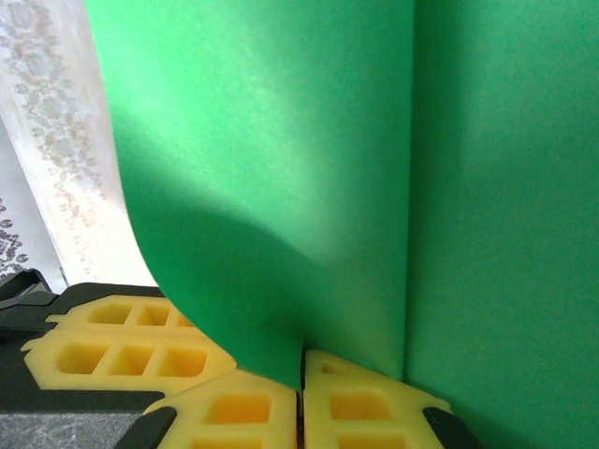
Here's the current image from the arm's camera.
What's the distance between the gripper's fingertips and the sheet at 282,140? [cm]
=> 6.0 centimetres.
